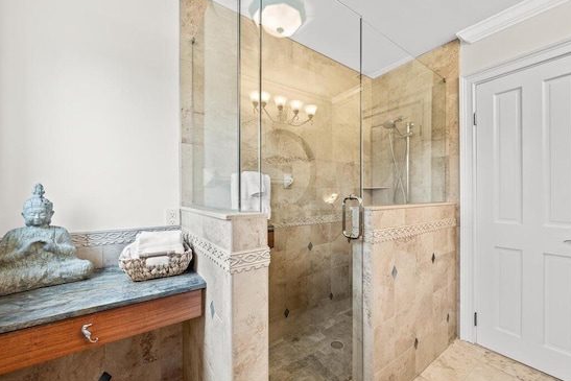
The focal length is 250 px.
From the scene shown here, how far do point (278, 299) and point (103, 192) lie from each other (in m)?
1.16

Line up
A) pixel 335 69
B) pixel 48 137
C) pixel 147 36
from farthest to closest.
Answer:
pixel 335 69, pixel 147 36, pixel 48 137

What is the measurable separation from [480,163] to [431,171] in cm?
36

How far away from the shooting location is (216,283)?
104 centimetres

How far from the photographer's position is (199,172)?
1574mm

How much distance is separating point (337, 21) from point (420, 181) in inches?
55.5

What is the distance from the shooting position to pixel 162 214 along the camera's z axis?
5.25ft

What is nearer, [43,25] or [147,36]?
[43,25]

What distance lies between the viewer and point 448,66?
215cm

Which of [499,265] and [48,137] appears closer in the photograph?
[48,137]

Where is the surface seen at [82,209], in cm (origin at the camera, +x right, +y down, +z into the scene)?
(-107, 10, 139)

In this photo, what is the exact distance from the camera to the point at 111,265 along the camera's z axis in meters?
1.42

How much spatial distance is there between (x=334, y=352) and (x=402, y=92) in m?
2.12

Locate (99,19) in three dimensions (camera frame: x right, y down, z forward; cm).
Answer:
(-101, -93, 147)

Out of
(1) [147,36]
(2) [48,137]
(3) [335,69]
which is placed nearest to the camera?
(2) [48,137]

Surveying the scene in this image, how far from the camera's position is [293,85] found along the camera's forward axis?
1931mm

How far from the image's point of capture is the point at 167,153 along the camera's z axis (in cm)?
163

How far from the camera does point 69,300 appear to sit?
0.99 metres

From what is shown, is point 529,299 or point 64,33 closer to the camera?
point 64,33

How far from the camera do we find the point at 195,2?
174cm

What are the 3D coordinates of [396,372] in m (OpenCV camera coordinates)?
(0.68, 1.12, 1.47)

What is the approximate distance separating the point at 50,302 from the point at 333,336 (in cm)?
139

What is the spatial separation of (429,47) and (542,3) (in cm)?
74
